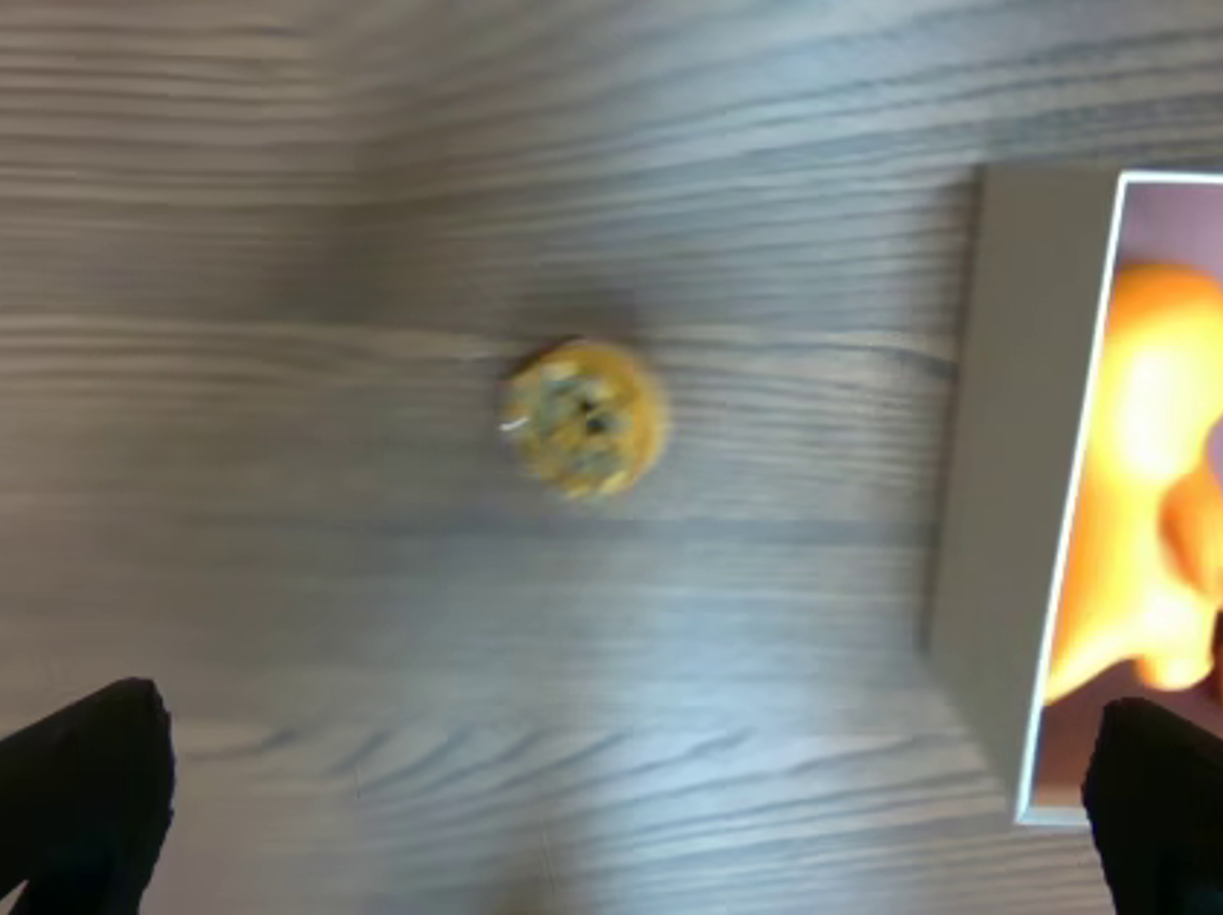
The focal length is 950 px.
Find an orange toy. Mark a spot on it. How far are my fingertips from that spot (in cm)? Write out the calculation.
Where the fingertips would meet: at (627, 729), depth: about 9.5 cm
Orange toy: at (1151, 579), depth: about 29.6 cm
Ahead = object depth - fingertip depth = 29.6 - 9.5 = 20.1 cm
Right of the fingertips: about 16.3 cm
Down from the fingertips: about 2.4 cm
Total distance = sqrt(ahead^2 + right^2 + down^2) = sqrt(20.1^2 + 16.3^2 + 2.4^2) = 26.0 cm
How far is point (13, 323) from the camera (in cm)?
33.1
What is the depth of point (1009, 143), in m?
0.33
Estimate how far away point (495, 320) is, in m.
0.34
